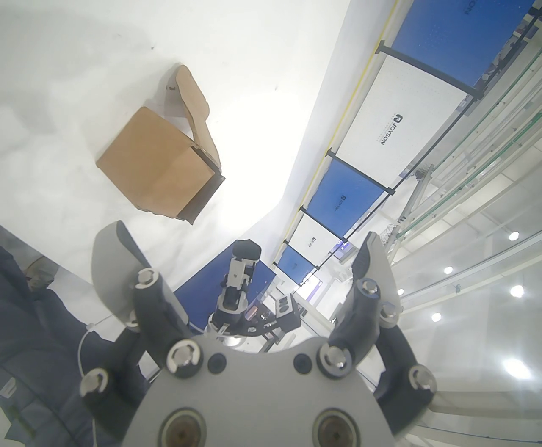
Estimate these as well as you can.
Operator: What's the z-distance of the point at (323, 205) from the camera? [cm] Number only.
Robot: 399.1
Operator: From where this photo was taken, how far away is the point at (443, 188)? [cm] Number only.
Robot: 451.5
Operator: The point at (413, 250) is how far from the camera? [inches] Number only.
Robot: 228.1
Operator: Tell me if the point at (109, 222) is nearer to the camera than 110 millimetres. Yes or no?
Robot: No
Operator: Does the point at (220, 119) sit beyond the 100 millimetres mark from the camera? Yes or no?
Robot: Yes
